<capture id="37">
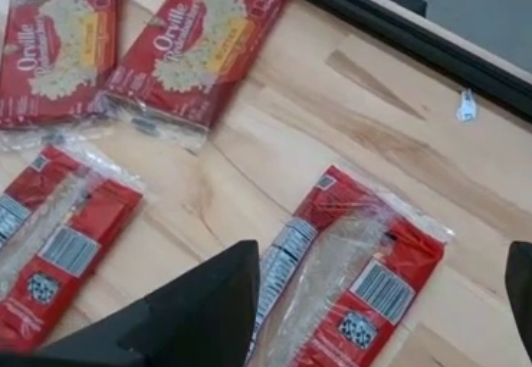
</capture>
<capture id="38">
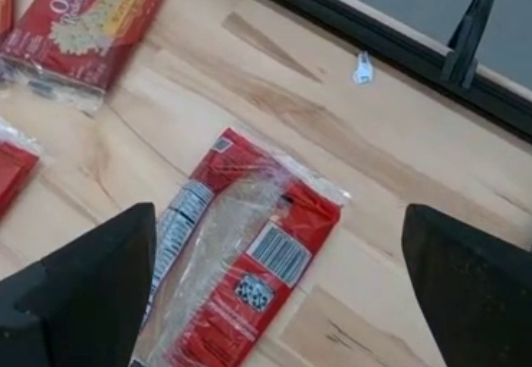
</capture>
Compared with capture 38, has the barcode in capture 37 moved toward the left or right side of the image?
Right.
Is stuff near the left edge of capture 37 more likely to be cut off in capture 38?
Yes.
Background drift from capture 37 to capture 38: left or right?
Left.
